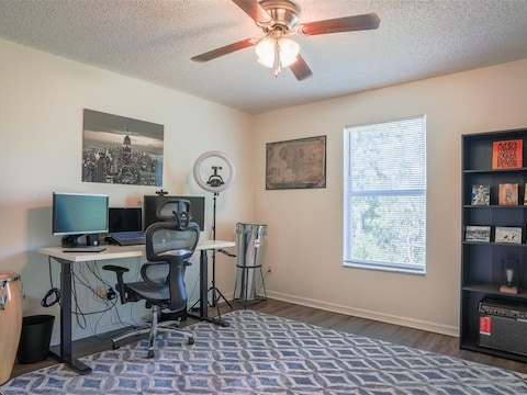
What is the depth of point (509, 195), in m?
3.074
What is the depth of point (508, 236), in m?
3.092
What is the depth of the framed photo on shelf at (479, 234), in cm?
319.9
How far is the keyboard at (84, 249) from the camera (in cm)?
294.9
